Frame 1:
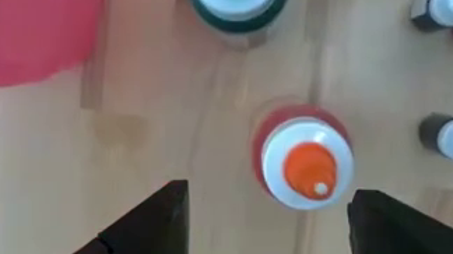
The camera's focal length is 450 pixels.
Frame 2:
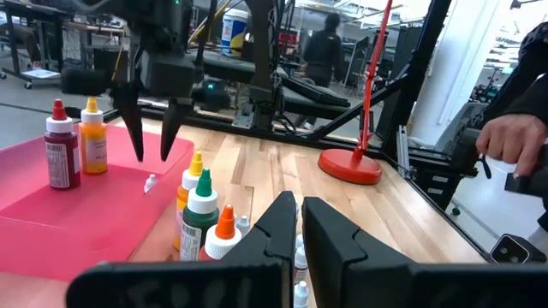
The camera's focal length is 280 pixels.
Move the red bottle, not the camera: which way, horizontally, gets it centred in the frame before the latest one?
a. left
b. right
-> a.
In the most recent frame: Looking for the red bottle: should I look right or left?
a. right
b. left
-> b.
